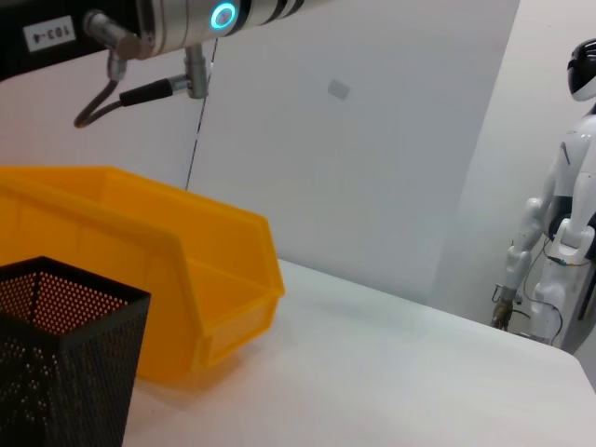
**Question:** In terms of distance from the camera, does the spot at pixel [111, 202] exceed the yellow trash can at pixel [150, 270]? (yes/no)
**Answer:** Yes

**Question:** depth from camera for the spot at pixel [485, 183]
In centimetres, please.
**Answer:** Approximately 242.0 cm.

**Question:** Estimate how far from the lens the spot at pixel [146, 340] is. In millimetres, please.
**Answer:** It's about 415 mm away.

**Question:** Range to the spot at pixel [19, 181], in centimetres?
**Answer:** 43.5 cm, roughly.

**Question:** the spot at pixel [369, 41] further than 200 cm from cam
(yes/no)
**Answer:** No

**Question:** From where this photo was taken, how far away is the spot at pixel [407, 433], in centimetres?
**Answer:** I'd say 44.5 cm.

